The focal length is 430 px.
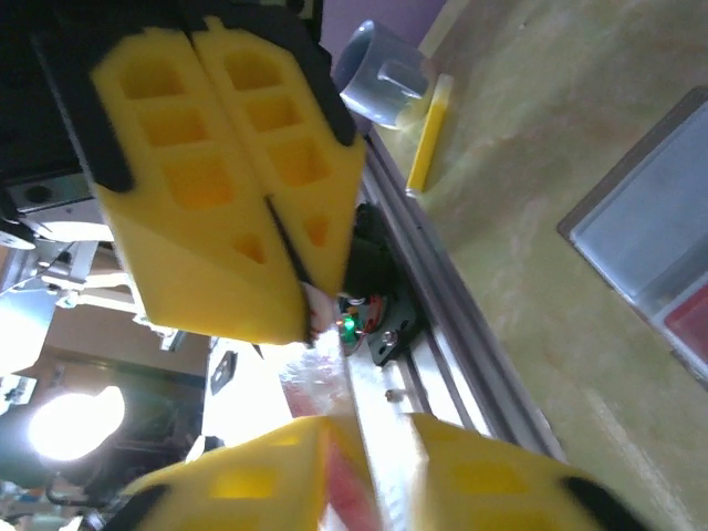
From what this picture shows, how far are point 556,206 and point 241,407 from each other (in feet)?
1.916

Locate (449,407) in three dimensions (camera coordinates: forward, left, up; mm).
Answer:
(315, -68, -104)

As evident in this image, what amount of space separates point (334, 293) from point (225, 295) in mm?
19

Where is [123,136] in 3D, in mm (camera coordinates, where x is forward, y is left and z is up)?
(74, 41, 23)

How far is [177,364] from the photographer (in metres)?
3.345

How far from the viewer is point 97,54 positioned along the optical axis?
0.079 m

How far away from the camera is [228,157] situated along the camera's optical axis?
0.079 m

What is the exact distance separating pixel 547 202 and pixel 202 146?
270mm

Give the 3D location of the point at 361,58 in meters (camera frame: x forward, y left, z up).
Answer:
(0.463, -0.004, 0.225)

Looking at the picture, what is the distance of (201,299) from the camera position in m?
0.078

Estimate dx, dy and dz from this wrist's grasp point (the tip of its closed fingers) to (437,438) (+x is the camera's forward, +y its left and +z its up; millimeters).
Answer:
(-16, -13, 6)

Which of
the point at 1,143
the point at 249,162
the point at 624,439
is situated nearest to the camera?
the point at 249,162

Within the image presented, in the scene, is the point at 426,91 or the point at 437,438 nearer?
the point at 437,438

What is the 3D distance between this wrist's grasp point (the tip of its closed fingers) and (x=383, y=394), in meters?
0.304

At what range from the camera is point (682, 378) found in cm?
19.6

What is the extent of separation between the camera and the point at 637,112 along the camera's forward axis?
0.257m

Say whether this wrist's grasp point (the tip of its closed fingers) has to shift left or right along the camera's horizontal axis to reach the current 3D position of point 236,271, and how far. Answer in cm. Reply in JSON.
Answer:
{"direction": "left", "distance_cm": 2.2}

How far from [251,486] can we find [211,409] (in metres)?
0.855

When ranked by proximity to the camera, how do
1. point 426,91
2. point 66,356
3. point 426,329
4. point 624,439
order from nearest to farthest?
point 624,439, point 426,329, point 426,91, point 66,356

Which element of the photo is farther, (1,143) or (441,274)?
(441,274)

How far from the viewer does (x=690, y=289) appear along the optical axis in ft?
0.647

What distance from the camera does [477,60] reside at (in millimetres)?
424

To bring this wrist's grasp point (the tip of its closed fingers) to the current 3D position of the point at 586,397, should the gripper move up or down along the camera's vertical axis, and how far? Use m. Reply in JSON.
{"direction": "down", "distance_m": 0.034}

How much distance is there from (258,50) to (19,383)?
12.485 ft

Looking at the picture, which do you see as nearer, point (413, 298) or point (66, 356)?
point (413, 298)

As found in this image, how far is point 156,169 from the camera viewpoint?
0.074 metres

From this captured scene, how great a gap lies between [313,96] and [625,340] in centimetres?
21.2
